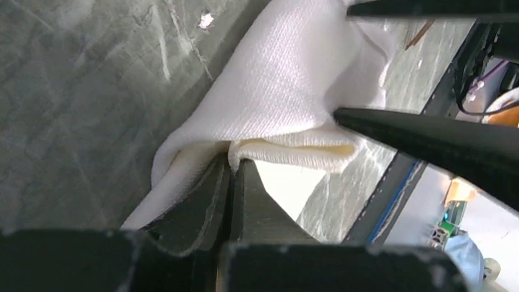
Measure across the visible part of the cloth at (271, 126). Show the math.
Physical size ≈ 5.0 cm
Endpoints: (214, 83), (331, 171)
Apparent size = √((331 - 214)² + (171 - 83)²) = 146 px
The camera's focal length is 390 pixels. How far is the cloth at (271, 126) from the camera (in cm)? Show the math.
Distance from the camera = focal length × physical size / apparent size = 390 × 5.0 / 146 = 13.4 cm
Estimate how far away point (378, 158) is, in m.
0.32
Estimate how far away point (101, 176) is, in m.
0.12
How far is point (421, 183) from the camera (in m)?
0.49
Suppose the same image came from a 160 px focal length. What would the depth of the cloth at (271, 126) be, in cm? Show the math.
Distance from the camera = focal length × physical size / apparent size = 160 × 5.0 / 146 = 5.5 cm
